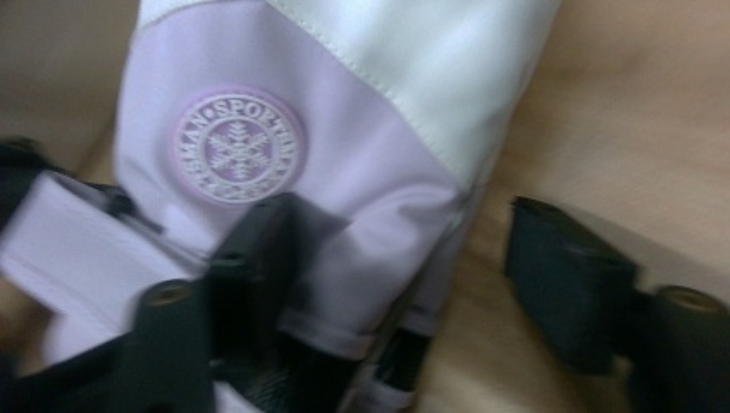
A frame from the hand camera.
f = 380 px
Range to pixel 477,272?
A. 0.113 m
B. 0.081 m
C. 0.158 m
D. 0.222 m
A.
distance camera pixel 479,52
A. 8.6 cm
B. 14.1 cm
A.
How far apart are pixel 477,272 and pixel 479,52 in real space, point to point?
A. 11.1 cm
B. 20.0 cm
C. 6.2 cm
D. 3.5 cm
C.
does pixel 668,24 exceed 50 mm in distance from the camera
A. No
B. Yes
B.
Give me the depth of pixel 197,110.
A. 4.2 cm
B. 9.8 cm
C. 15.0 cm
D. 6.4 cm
B.
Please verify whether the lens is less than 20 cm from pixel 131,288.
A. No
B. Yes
B.
